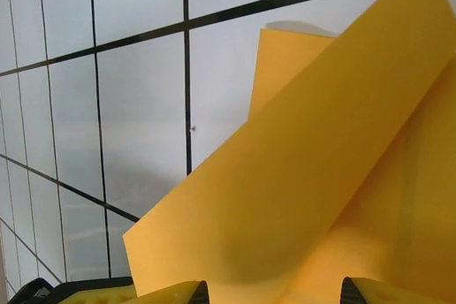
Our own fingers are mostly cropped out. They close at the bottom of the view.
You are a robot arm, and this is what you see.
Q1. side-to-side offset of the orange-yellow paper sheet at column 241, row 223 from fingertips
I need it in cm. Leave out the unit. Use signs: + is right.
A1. -0.9

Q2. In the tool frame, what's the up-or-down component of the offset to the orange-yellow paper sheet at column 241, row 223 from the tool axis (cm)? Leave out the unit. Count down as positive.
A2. -1.5

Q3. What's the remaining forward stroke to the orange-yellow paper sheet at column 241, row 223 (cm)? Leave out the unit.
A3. 1.3

